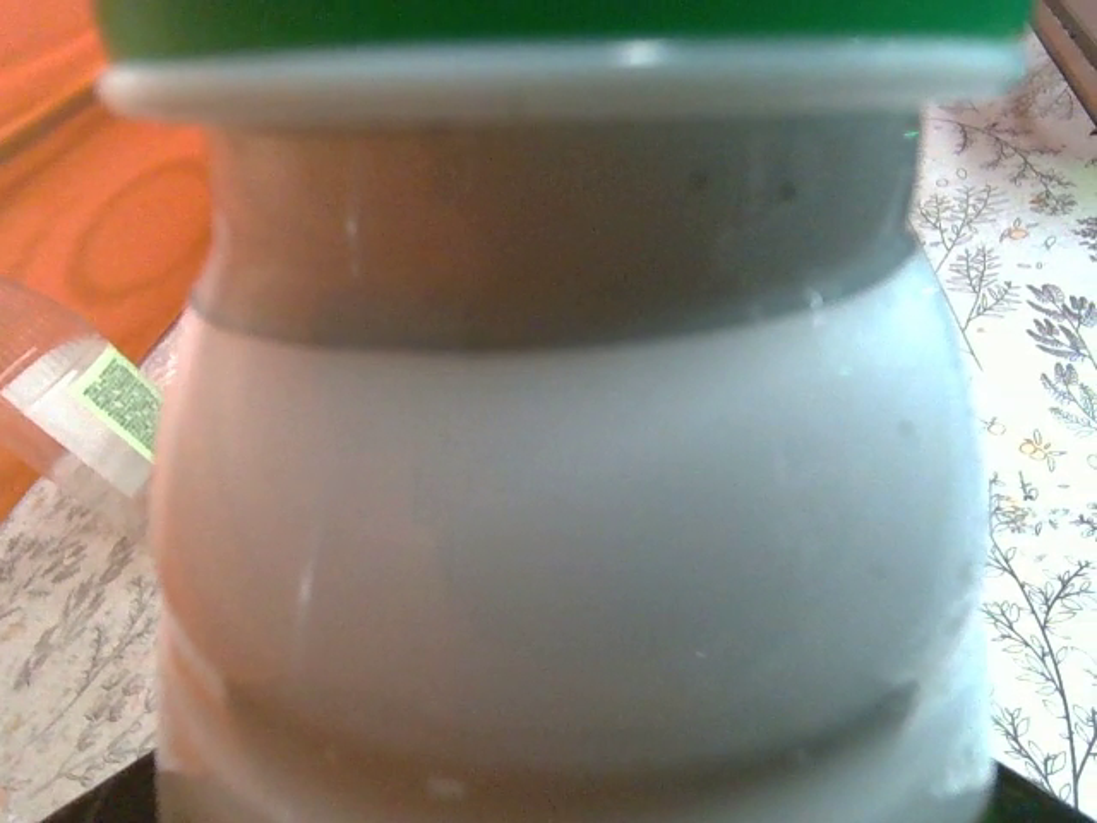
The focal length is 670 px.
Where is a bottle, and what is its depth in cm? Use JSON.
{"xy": [77, 403], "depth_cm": 30.7}
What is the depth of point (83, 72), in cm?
61.4
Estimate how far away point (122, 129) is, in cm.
64.6
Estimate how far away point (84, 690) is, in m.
0.334
